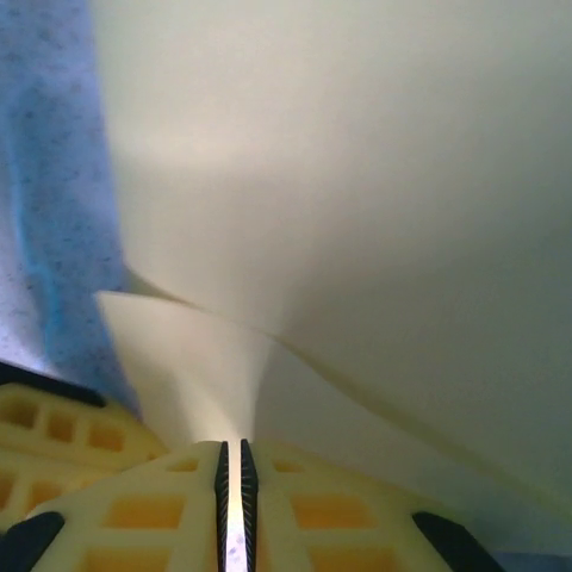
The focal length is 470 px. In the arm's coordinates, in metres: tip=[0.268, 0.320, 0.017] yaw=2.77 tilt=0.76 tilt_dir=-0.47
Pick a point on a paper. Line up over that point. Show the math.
Paper: pixel (209, 378)
Where the gripper would land: (258, 445)
Offset right in the image: about -0.015 m
Offset up in the image: about 0.010 m
Image right, in the arm's axes = (cos(yaw), sin(yaw)) = (cos(2.77), sin(2.77)) = (-0.932, 0.363)
Image up, in the arm's axes = (-sin(yaw), cos(yaw)) = (-0.363, -0.932)
Move = offset right * image right + offset up * image up = -0.015 * (-0.932, 0.363) + 0.010 * (-0.363, -0.932) = (0.010, -0.015) m
Target = tip + move = (0.268, 0.320) + (0.010, -0.015) = (0.278, 0.305) m
Length of the move = sqrt(0.010^2 + (-0.015)^2) = 0.018 m
Lined up before the move (within 0.02 m)? 0.018 < 0.02, so yes
